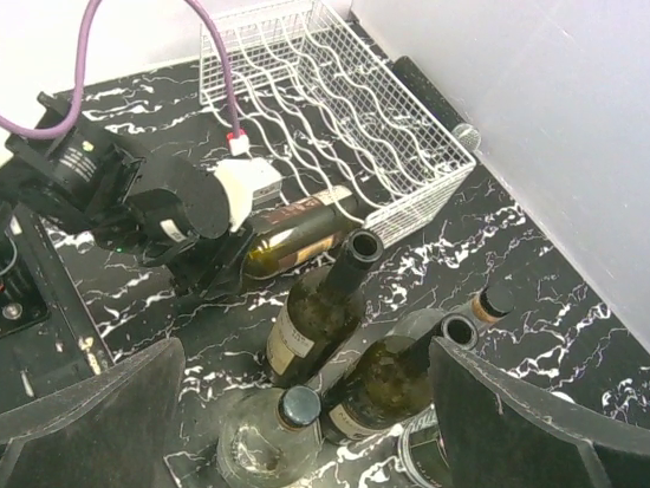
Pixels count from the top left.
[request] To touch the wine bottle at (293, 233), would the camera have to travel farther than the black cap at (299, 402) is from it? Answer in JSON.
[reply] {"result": "yes"}
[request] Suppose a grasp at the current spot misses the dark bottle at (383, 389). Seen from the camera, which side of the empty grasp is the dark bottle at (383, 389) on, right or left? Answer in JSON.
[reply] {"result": "right"}
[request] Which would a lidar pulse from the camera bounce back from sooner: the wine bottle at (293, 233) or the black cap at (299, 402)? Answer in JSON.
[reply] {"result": "the black cap"}
